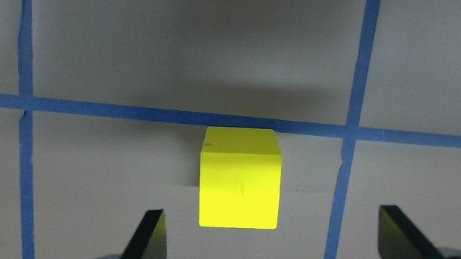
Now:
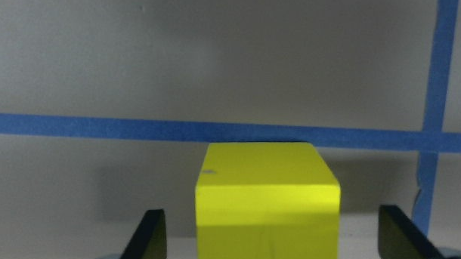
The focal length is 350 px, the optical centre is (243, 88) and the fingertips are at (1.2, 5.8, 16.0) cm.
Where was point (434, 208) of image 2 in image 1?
[352, 176]
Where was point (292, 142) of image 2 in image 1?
[261, 128]
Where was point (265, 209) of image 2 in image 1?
[240, 167]
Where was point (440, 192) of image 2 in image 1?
[356, 165]
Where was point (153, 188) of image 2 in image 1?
[171, 155]
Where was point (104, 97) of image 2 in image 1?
[140, 92]
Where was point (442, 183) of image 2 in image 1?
[357, 160]
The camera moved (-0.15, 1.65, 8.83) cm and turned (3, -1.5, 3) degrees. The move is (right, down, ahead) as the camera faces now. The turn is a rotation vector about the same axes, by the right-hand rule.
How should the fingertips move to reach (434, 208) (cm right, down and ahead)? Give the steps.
In image 1: (352, 176)
Lens distortion: small
Without the rotation = (352, 176) rotated by (-3, 1.5, -3) degrees = (369, 190)
Disparity in x = 369 − 434 = -65 px
Pixels from centre = 369 − 243 = 126 px
Depth = (focal length × move right − pixels from centre × move ahead) ÷ disparity = (350 × (-0.15) − 126 × 8.83) ÷ (-65) = (-52.5 − 1112.58) ÷ (-65) = -1165.08 ÷ (-65) = 17.9 cm
Right of the camera = (x − centre x) × depth ÷ focal length = (434 − 243) × 17.9 ÷ 350 = 9.8 cm
Down from the camera = (y − centre y) × depth ÷ focal length = (208 − 88) × 17.9 ÷ 350 = 6.1 cm
From the fingertips = (right, down, depth) − fingertips = (9.8, 6.1, 17.9) − (1.2, 5.8, 16.0) = (8.6, 0.3, 1.9) cm
Would closing now pinch that exact spot? no
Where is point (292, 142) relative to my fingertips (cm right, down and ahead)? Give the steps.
In image 1: (261, 128)
Lens distortion: small
Without the rotation = (261, 128) rotated by (-3, 1.5, -3) degrees = (273, 146)
Disparity in x = 273 − 292 = -19 px
Pixels from centre = 273 − 243 = 30 px
Depth = (focal length × move right − pixels from centre × move ahead) ÷ disparity = (350 × (-0.15) − 30 × 8.83) ÷ (-19) = (-52.5 − 264.9) ÷ (-19) = -317.4 ÷ (-19) = 16.7 cm
Right of the camera = (x − centre x) × depth ÷ focal length = (292 − 243) × 16.7 ÷ 350 = 2.3 cm
Down from the camera = (y − centre y) × depth ÷ focal length = (142 − 88) × 16.7 ÷ 350 = 2.6 cm
From the fingertips = (right, down, depth) − fingertips = (2.3, 2.6, 16.7) − (1.2, 5.8, 16.0) = (1.1, -3.2, 0.7) cm
Would closing now pinch that exact spot? no
